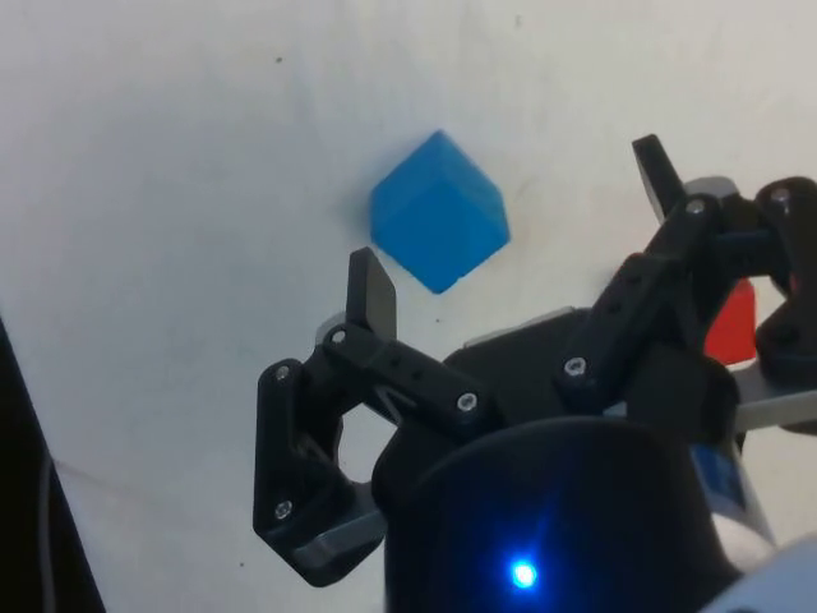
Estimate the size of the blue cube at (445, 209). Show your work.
True size ≈ 6.5 cm
Endpoints: (394, 258), (483, 175)
Apparent size = √((483 − 394)² + (258 − 175)²) = 122 px
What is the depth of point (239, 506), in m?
0.574
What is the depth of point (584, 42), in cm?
36.7
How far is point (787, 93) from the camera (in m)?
0.382
